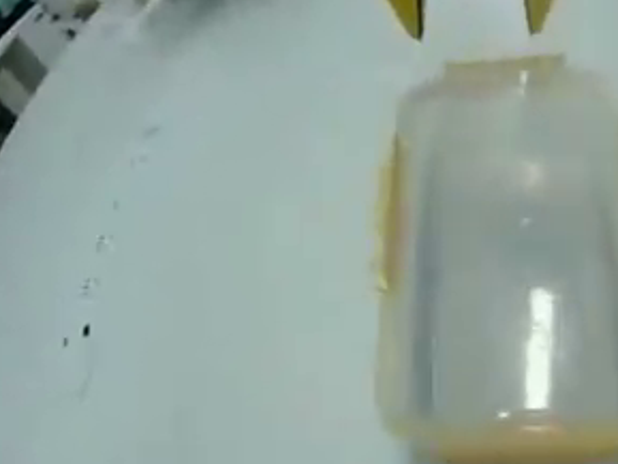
[INFO] the round white table at <191, 315> depth: 30.4 centimetres.
[INFO] range to the surface at <572, 409>: 17.4 centimetres.
[INFO] closer one (the surface at <475, 370>, the surface at <214, 437>): The surface at <475, 370>.
[INFO] the round white table at <191, 315> to the surface at <142, 214> straight line: 12.9 centimetres.
[INFO] farther one between the surface at <142, 214> and the surface at <101, 394>: The surface at <142, 214>.
[INFO] the surface at <266, 167> depth value: 34.2 centimetres.
